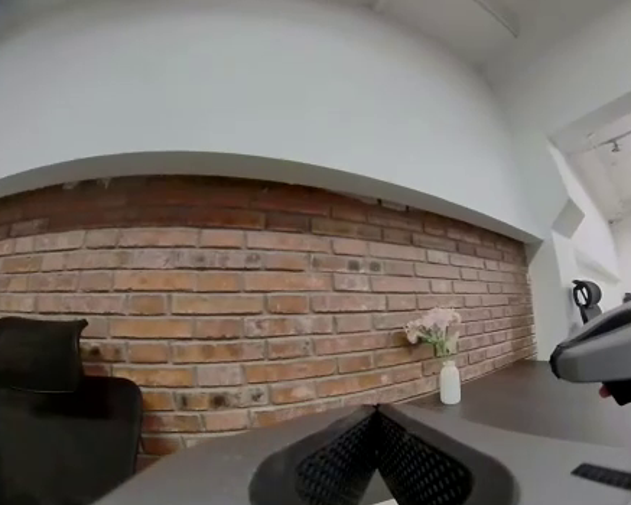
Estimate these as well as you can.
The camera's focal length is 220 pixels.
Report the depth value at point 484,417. approx. 13.0 in
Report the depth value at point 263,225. approx. 25.6 in
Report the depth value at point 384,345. approx. 23.7 in
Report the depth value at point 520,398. approx. 13.8 in
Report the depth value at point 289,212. approx. 26.7 in
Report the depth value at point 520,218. approx. 31.6 in
